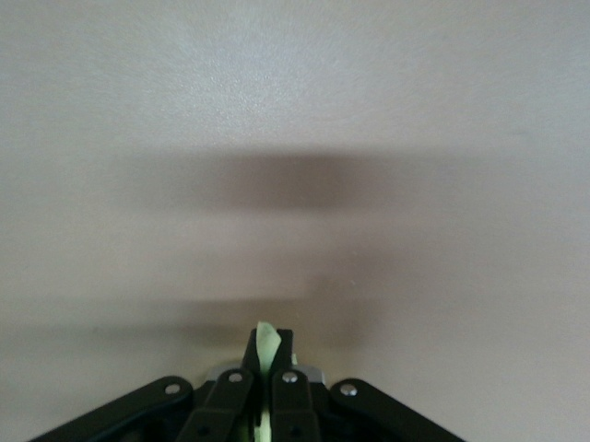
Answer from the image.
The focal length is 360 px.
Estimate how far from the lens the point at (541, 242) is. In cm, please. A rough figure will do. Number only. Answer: 19
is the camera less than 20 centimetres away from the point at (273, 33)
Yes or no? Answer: yes
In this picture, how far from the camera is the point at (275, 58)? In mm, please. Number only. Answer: 166
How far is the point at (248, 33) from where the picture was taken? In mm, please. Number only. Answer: 163
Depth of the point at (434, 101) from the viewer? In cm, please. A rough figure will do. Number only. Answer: 17
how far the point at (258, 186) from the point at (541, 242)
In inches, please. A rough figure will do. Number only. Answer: 6
